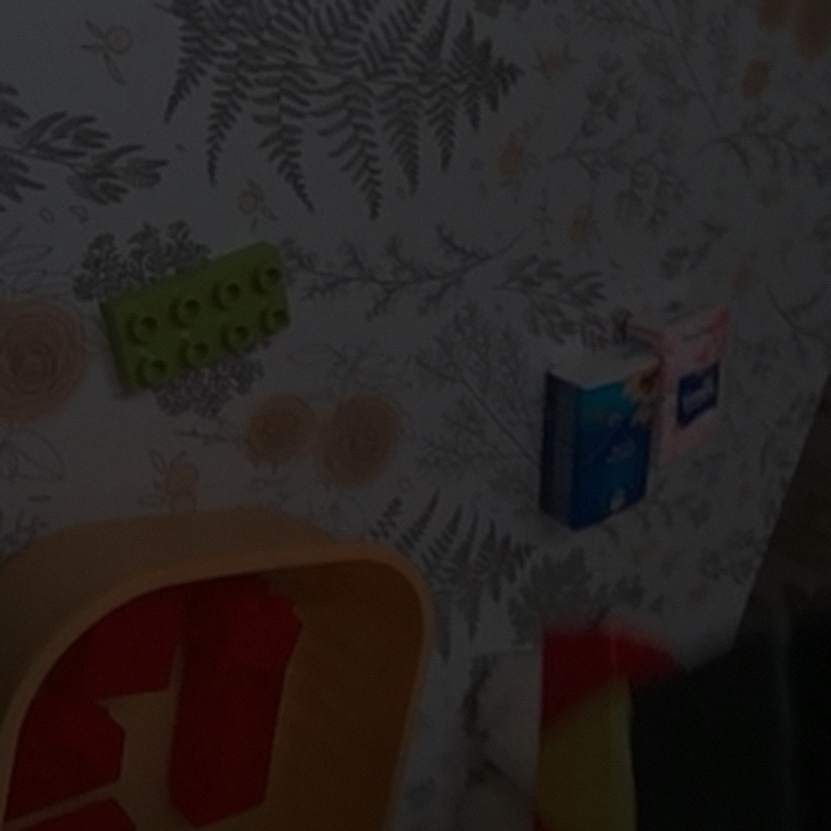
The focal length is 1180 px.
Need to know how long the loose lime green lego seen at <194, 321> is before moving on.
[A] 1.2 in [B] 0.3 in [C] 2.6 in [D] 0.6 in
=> [C]
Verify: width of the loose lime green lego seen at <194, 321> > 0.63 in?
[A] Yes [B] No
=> [A]
